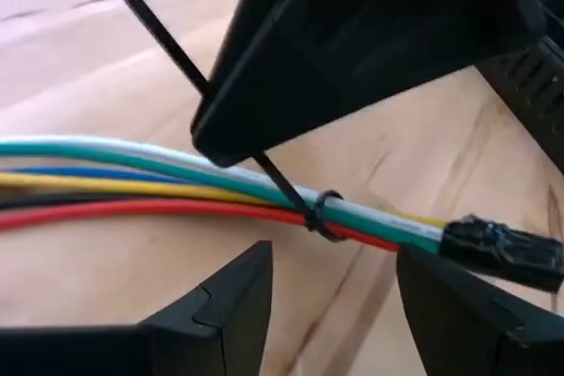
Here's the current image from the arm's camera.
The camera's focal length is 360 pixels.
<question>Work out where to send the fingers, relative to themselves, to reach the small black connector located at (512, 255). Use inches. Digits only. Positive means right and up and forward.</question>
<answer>(2.0, 0.1, -0.1)</answer>
